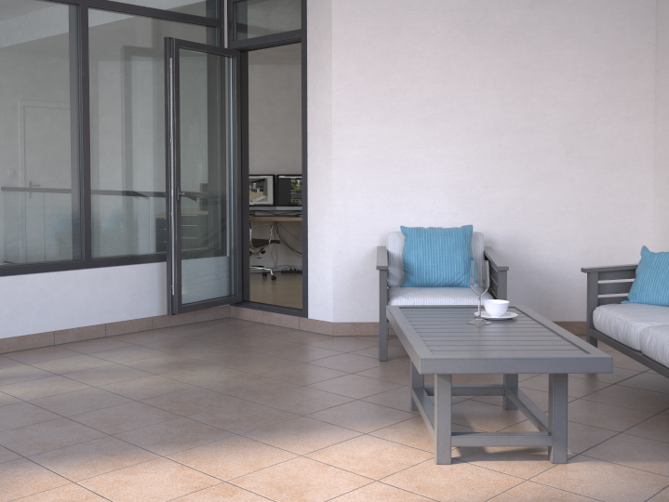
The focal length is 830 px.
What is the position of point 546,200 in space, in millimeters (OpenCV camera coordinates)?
(1510, -363, 5917)

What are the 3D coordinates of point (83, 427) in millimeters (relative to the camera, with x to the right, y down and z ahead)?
(-1149, 805, 3783)

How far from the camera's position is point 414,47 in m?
5.79

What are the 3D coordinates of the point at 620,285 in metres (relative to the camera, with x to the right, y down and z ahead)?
(1.69, 0.20, 4.95)

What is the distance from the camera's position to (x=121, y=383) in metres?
4.58

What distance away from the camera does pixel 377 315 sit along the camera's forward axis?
5.95 meters

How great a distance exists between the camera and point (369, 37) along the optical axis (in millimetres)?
5774

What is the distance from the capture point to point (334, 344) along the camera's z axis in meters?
5.66

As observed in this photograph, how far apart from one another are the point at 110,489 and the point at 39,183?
3044 millimetres

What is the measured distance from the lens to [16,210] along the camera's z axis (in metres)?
5.41

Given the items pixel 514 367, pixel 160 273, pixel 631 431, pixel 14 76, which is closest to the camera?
pixel 514 367

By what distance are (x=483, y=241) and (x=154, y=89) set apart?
2.67m

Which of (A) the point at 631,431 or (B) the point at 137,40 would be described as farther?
(B) the point at 137,40

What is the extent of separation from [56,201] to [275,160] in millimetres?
5222

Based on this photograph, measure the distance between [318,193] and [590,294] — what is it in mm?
2038

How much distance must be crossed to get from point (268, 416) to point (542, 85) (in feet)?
10.7

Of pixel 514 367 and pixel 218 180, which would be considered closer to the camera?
pixel 514 367

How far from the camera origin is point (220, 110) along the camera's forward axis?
20.8 feet

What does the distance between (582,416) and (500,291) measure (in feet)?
3.97

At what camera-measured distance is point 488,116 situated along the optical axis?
585 centimetres

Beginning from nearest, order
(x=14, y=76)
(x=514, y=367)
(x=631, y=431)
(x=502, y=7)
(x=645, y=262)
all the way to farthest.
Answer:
(x=514, y=367)
(x=631, y=431)
(x=645, y=262)
(x=14, y=76)
(x=502, y=7)

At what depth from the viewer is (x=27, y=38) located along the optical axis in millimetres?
5379

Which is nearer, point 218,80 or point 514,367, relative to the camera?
point 514,367
